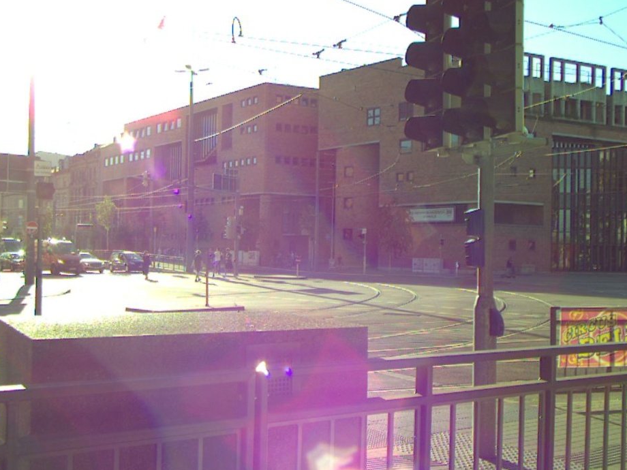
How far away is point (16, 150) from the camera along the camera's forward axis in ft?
99.9

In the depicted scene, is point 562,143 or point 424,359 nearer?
point 424,359

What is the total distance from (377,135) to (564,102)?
18.2 m

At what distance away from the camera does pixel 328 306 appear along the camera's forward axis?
18.1 meters

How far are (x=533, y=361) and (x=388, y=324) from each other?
4.42m

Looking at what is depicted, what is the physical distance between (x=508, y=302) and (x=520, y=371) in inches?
511

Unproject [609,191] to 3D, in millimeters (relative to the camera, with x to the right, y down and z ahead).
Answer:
(28007, -4024, 70234)

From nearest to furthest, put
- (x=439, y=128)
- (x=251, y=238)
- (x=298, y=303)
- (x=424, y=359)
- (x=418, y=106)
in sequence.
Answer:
(x=439, y=128)
(x=418, y=106)
(x=424, y=359)
(x=298, y=303)
(x=251, y=238)

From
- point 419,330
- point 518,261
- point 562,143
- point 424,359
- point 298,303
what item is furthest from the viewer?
point 562,143

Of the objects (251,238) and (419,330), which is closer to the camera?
(419,330)

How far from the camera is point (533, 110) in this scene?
224 feet

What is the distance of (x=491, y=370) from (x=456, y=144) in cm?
506

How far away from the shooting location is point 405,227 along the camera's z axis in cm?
6414

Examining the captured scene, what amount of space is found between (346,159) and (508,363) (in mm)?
66203

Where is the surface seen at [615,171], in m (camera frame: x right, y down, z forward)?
(28.64, -5.86, 70.43)

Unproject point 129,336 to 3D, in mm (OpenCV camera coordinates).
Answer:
(-3136, 1681, 11149)

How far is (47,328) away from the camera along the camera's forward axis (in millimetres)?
11729

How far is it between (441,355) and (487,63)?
22.1 feet

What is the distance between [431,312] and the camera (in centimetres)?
1713

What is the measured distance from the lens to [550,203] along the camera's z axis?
6952 centimetres

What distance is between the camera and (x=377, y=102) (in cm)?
7278

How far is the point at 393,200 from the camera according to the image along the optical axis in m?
64.8
